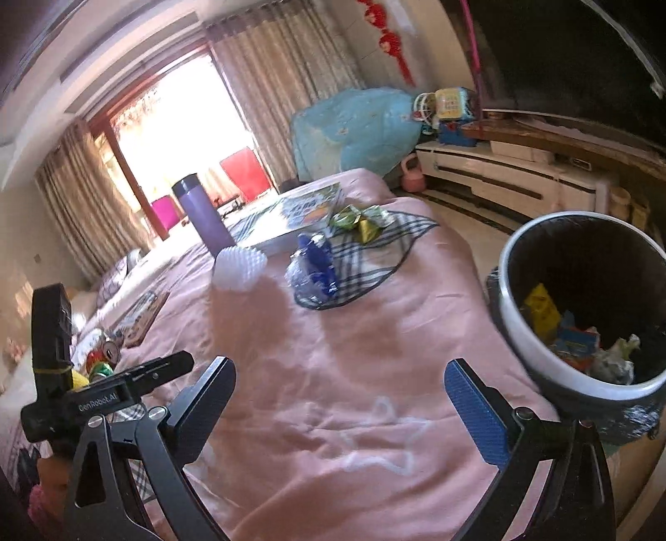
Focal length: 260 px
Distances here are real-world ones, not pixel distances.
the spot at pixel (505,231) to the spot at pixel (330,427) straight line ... 1129 mm.
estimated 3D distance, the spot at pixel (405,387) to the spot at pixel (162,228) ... 2771 mm.
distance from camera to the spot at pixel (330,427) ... 153 mm.
